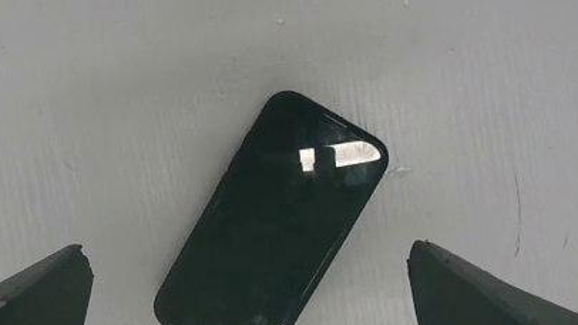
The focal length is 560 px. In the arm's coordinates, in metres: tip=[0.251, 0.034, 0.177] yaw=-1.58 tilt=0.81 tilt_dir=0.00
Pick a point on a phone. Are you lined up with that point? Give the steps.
Phone: pixel (271, 230)
Going straight down, the gripper lands at: (257, 200)
Gap right in the image: about 0.008 m
Gap up in the image: about -0.017 m
Image right, in the arm's axes = (cos(yaw), sin(yaw)) = (cos(-1.58), sin(-1.58)) = (-0.009, -1.000)
Image up, in the arm's axes = (-sin(yaw), cos(yaw)) = (1.000, -0.009)
Move = gap right * image right + gap up * image up = 0.008 * (-0.009, -1.000) + (-0.017) * (1.000, -0.009) = (-0.017, -0.008) m
Target = tip + move = (0.251, 0.034) + (-0.017, -0.008) = (0.234, 0.026) m
Distance to move = sqrt((-0.017)^2 + (-0.008)^2) = 0.019 m
Lined up (within 0.02 m)? 0.019 < 0.02, so yes
